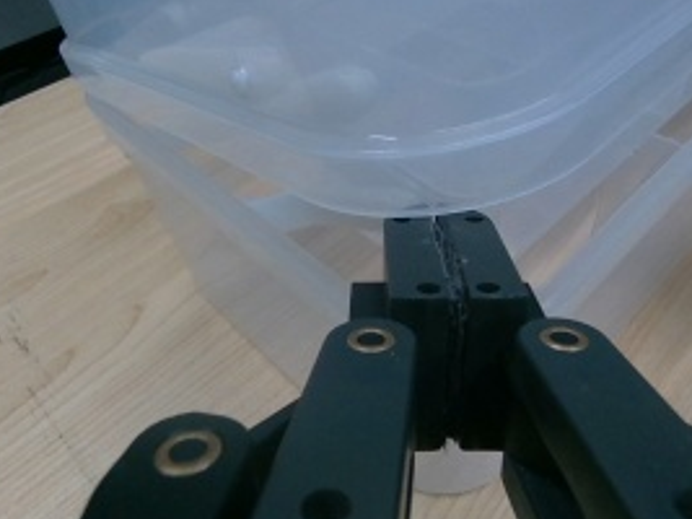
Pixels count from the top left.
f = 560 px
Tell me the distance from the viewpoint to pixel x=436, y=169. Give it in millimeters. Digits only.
126

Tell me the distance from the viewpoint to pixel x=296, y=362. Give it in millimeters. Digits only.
218

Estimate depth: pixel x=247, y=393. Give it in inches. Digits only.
9

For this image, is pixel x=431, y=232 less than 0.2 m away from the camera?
yes

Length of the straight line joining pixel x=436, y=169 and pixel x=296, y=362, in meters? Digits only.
0.12

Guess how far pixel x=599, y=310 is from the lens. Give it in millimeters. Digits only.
216

